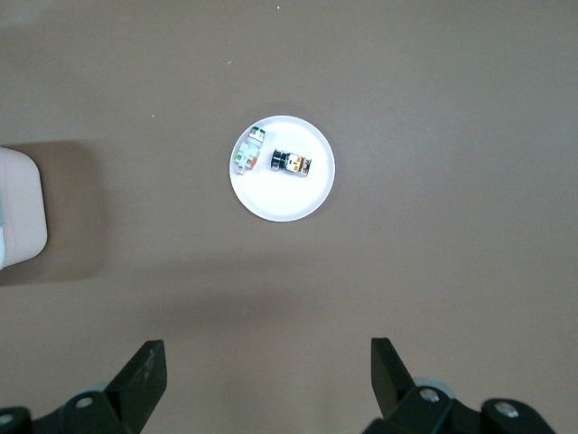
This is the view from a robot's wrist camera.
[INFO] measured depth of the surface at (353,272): 63.8 centimetres.
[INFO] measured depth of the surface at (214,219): 63.9 centimetres.
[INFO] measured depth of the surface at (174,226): 64.2 centimetres.
